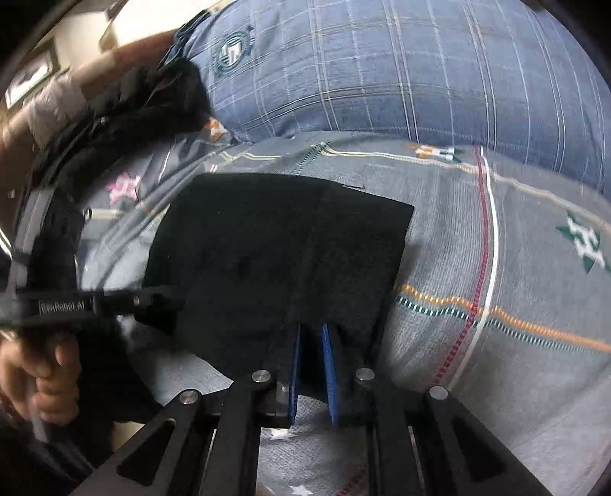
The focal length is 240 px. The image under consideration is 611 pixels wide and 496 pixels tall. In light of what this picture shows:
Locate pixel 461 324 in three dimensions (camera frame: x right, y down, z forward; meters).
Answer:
(0.096, 0.035, 0.122)

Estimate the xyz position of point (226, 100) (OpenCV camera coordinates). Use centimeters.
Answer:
(-19.9, -42.1, 45.2)

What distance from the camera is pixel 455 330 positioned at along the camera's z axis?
12.2cm

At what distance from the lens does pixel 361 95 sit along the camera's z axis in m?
0.341

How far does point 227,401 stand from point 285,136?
506mm

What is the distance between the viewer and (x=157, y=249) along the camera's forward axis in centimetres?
18.9

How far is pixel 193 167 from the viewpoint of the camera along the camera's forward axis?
1.366 ft

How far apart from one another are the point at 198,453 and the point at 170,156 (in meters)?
0.542

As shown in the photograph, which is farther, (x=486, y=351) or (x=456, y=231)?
(x=456, y=231)

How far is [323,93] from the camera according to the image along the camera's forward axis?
366 millimetres

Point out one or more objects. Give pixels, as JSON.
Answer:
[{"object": "blue checked quilt", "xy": [420, 76]}]

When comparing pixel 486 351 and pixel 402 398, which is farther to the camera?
pixel 486 351

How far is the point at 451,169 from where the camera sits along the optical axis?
226 mm

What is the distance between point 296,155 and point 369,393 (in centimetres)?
32.1

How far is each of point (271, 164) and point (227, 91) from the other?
0.346 metres

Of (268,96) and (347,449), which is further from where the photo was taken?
(268,96)

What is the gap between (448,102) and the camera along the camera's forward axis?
0.274m

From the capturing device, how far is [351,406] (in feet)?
0.217
